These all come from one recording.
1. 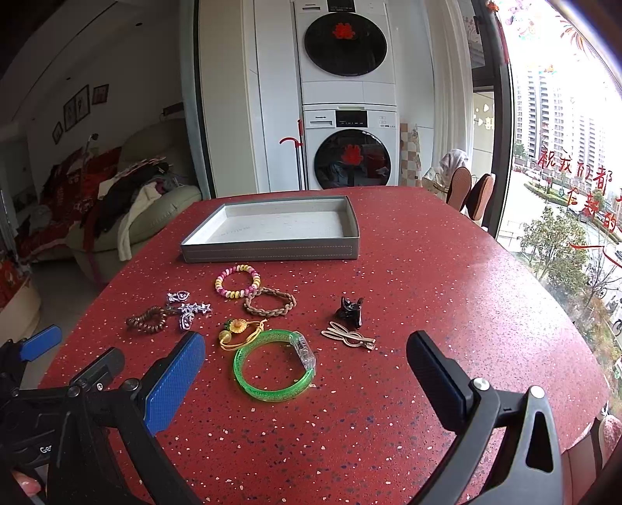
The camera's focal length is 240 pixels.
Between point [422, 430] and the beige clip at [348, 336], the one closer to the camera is point [422, 430].
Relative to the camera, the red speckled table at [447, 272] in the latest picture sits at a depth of 30.4 centimetres.
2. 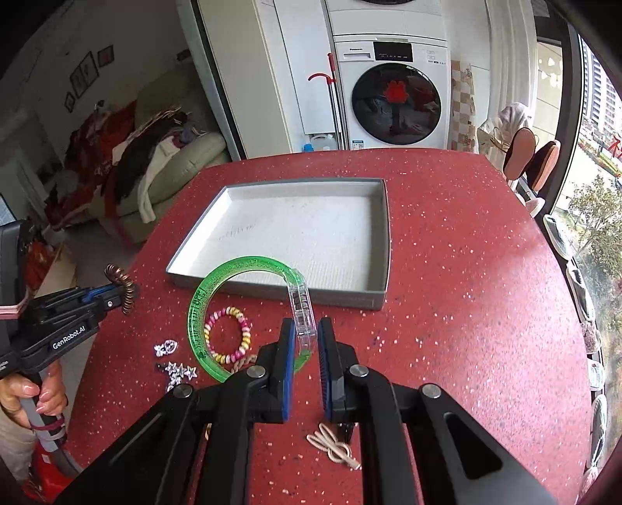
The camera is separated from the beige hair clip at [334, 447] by 16.5 centimetres.
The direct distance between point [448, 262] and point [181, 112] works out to 148.1 centimetres.
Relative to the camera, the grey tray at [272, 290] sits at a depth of 25.9 centimetres.
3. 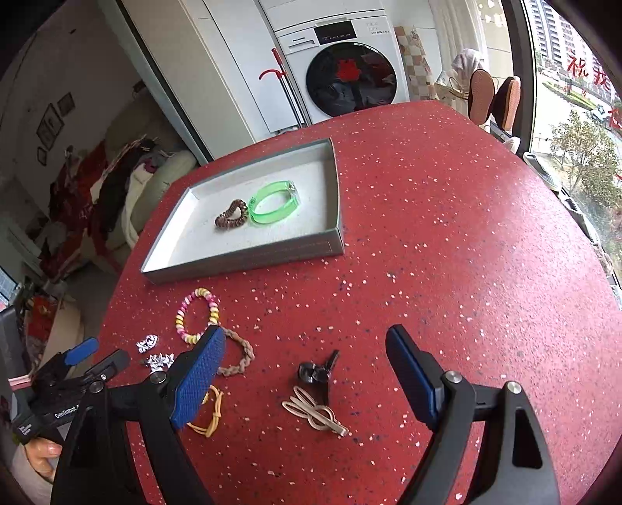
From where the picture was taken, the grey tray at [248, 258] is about 24.7 centimetres away.
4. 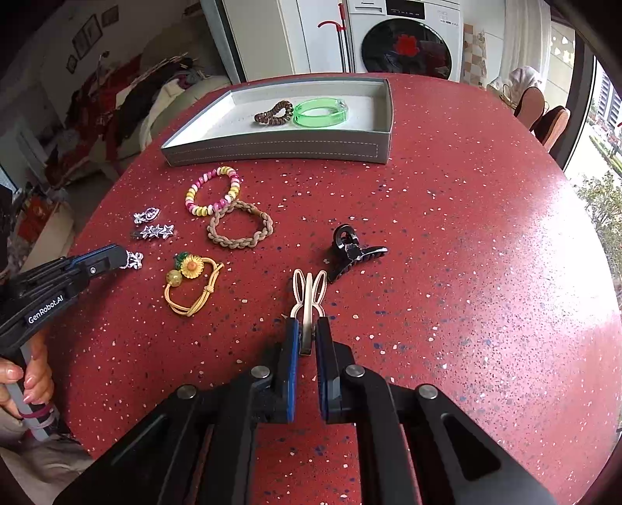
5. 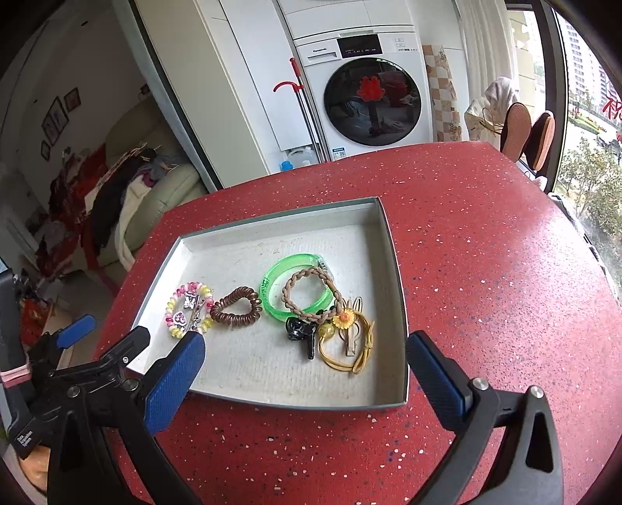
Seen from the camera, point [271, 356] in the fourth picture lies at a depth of 8.6 centimetres.
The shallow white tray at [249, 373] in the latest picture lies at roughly 19.3 centimetres from the camera.
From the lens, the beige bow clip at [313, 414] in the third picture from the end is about 15.4 centimetres away.
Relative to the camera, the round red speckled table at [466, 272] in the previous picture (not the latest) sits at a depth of 14.1 centimetres.
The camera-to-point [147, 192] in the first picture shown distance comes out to 108.1 centimetres.
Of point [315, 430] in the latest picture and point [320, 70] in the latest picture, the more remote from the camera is point [320, 70] in the latest picture.
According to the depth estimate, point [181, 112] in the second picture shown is 104.3 centimetres from the camera.
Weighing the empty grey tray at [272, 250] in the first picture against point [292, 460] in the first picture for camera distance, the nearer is point [292, 460] in the first picture.
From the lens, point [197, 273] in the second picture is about 33.2 centimetres away.
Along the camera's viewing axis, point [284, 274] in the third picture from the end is 24.8 centimetres out.
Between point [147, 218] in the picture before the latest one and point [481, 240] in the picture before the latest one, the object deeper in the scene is point [147, 218] in the picture before the latest one.
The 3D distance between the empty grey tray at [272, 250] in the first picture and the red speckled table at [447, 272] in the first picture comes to 26.2 centimetres.
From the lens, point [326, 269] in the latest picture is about 22.6 centimetres away.
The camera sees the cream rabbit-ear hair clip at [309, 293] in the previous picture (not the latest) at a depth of 14.1 centimetres.
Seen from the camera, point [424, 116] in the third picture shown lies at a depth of 36.9 centimetres.
